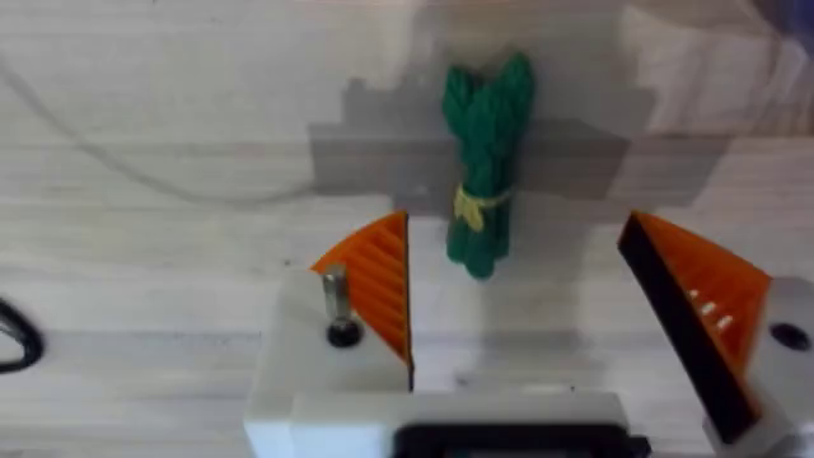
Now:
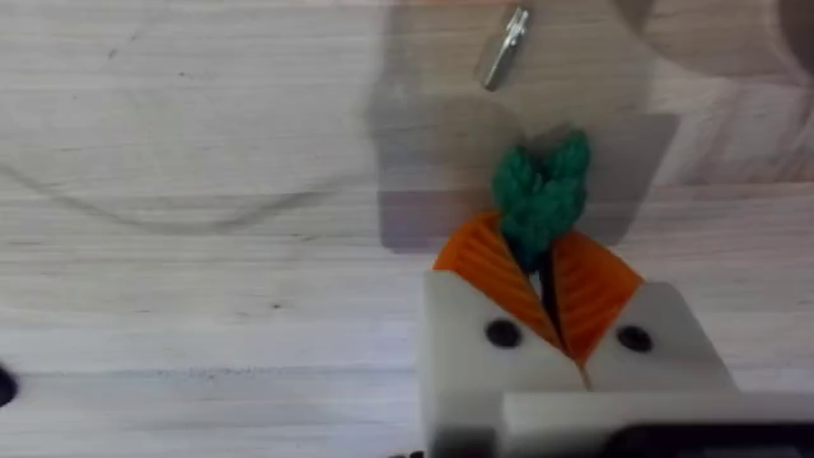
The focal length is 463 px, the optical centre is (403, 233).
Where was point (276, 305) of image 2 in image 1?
[287, 262]
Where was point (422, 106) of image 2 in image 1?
[418, 56]
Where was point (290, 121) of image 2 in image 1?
[300, 71]
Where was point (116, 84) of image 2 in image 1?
[148, 34]
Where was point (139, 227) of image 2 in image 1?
[161, 175]
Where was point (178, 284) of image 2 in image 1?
[194, 235]
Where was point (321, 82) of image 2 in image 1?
[327, 32]
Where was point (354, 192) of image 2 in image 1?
[356, 143]
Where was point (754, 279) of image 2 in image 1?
[741, 240]
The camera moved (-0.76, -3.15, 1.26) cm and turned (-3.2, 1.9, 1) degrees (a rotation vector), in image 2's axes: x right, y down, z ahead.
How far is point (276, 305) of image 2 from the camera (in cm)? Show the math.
Same point in image 1: (287, 262)
Lens distortion: small
Corrected for the turn = (287, 262) rotated by (3.2, -1.9, -1) degrees = (271, 238)
Parallax in y = 238 - 305 = -67 px
Pixels from centre = 238 - 233 = 5 px
Depth = (focal length * move down - pixels from centre * move ahead) / parallax = (463 * (-3.15) - 5 * 1.26) / (-67) = (-1458.45 - 6.3) / (-67) = -1464.75 / (-67) = 21.9 cm
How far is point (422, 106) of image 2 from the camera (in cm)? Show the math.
Same point in image 1: (418, 56)
Lens distortion: small
Corrected for the turn = (418, 56) rotated by (3.2, -1.9, -1) degrees = (399, 26)
Parallax in y = 26 - 106 = -80 px
Pixels from centre = 26 - 233 = -207 px
Depth = (focal length * move down - pixels from centre * move ahead) / parallax = (463 * (-3.15) - (-207) * 1.26) / (-80) = (-1458.45 - (-260.82)) / (-80) = -1197.63 / (-80) = 15.0 cm
